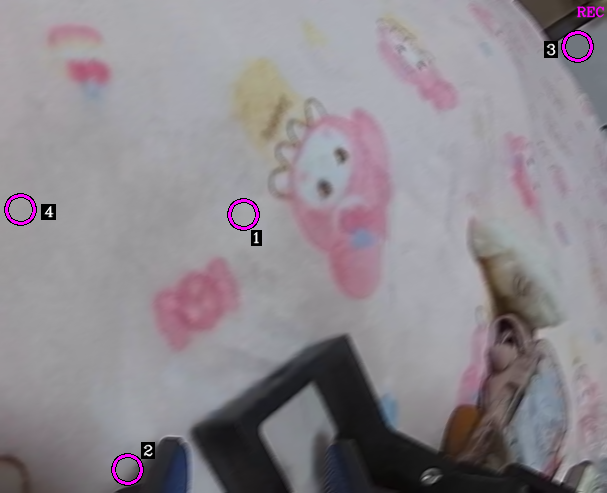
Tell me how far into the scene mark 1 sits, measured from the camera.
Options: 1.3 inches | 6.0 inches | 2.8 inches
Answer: 6.0 inches
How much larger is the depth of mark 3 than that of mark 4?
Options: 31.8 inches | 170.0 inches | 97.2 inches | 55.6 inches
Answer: 55.6 inches
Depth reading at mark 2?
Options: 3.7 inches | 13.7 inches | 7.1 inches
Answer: 3.7 inches
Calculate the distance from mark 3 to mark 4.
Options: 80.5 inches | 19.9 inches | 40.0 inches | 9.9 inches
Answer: 80.5 inches
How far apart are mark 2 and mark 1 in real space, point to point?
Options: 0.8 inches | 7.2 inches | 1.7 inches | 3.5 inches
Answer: 3.5 inches
